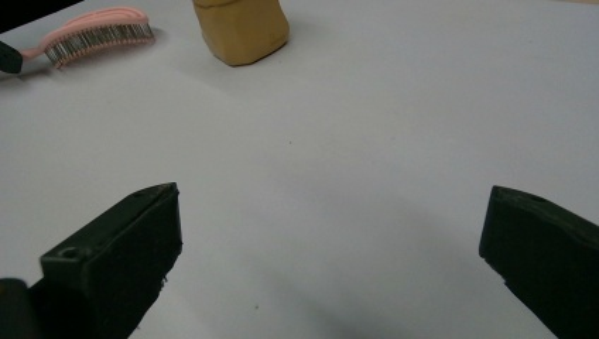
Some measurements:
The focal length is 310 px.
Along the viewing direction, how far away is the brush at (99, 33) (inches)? The depth is 14.1 inches.
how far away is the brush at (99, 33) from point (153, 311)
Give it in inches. approx 13.8 inches
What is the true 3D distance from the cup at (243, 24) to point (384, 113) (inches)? I get 5.8 inches.
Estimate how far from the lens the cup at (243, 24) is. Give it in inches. Looks like 10.5 inches.
